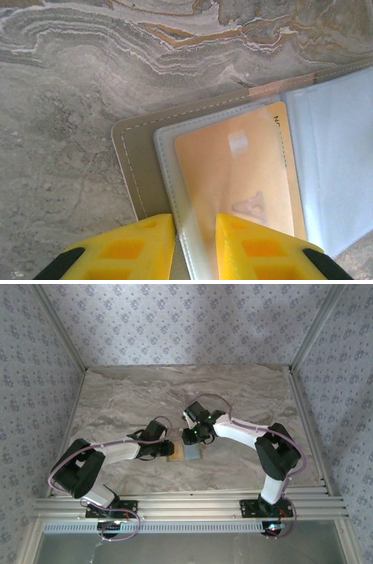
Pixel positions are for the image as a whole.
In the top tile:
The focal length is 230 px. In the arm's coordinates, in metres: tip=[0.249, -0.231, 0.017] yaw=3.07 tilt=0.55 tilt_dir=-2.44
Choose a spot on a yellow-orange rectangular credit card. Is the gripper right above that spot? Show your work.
Yellow-orange rectangular credit card: at (233, 181)
Spot straight below the gripper: (191, 225)
Error right in the picture ≈ 0.019 m
Error up in the picture ≈ 0.016 m
Picture right, in the arm's axes = (cos(yaw), sin(yaw)) = (cos(3.07), sin(3.07)) = (-0.997, 0.072)
Picture up, in the arm's axes = (-sin(yaw), cos(yaw)) = (-0.072, -0.997)
Move = error right × picture right + error up × picture up = 0.019 × (-0.997, 0.072) + 0.016 × (-0.072, -0.997) = (-0.020, -0.015) m
Goal = tip + move = (0.249, -0.231) + (-0.020, -0.015) = (0.229, -0.246) m
Length of the move = √((-0.020)² + (-0.015)²) = 0.025 m
Lined up (within 0.02 m)? 0.025 ≥ 0.02, so no
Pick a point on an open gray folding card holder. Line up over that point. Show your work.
Open gray folding card holder: at (137, 169)
Spot straight below the gripper: (191, 225)
Error right in the picture ≈ -0.021 m
Error up in the picture ≈ 0.024 m
Picture right, in the arm's axes = (cos(yaw), sin(yaw)) = (cos(3.07), sin(3.07)) = (-0.997, 0.072)
Picture up, in the arm's axes = (-sin(yaw), cos(yaw)) = (-0.072, -0.997)
Move = error right × picture right + error up × picture up = -0.021 × (-0.997, 0.072) + 0.024 × (-0.072, -0.997) = (0.019, -0.025) m
Goal = tip + move = (0.249, -0.231) + (0.019, -0.025) = (0.268, -0.256) m
Length of the move = √(0.019² + (-0.025)²) = 0.031 m
Lined up before moving (within 0.02 m)? 0.031 ≥ 0.02, so no
